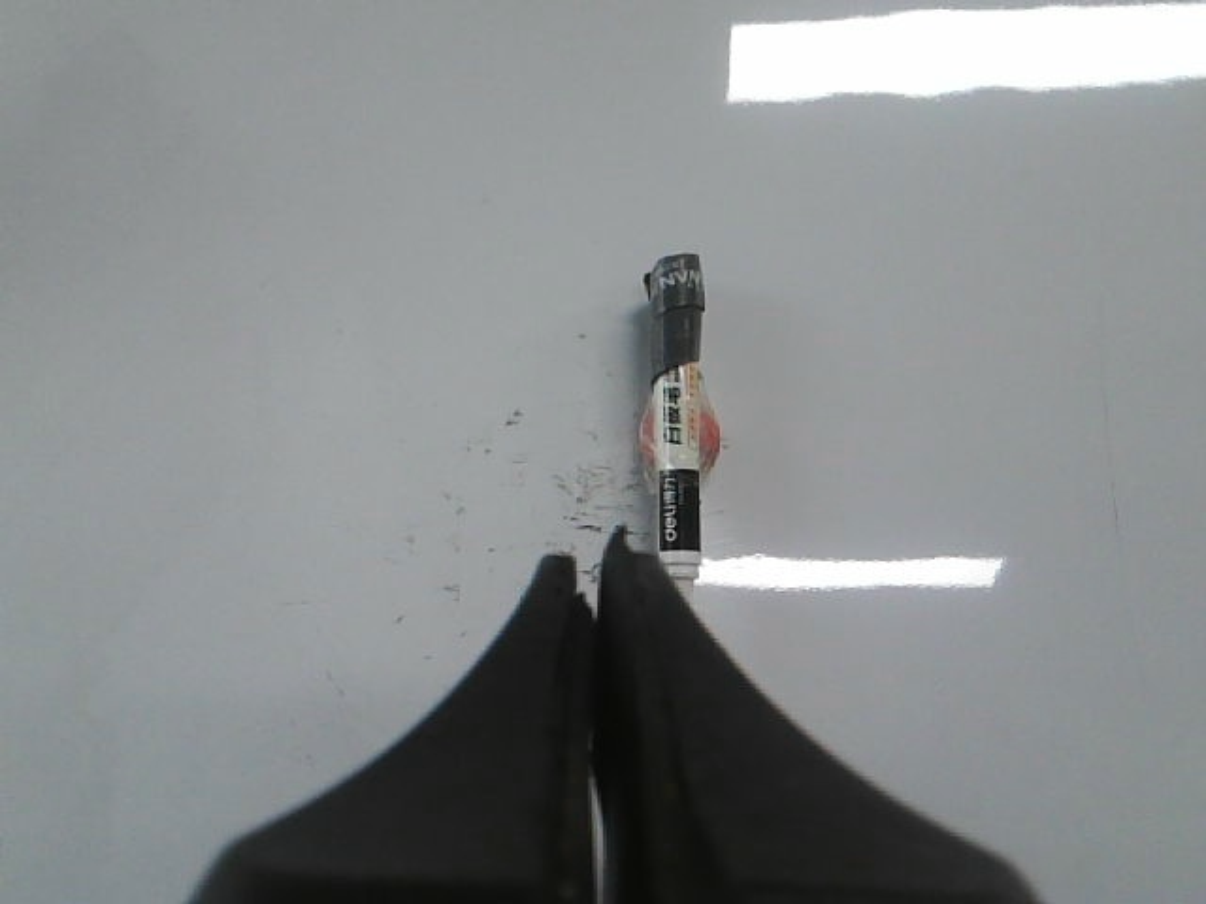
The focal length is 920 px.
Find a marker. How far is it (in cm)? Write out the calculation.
Location: (681, 432)
Opposite edges: (641, 427), (717, 427)
Apparent size = 717 - 641 = 76 px
Physical size ≈ 2.7 cm
Depth = focal length * physical size / apparent size = 920 * 2.7 / 76 = 32.7 cm
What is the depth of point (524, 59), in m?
0.388
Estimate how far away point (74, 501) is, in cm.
35.2
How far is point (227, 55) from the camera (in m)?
0.394
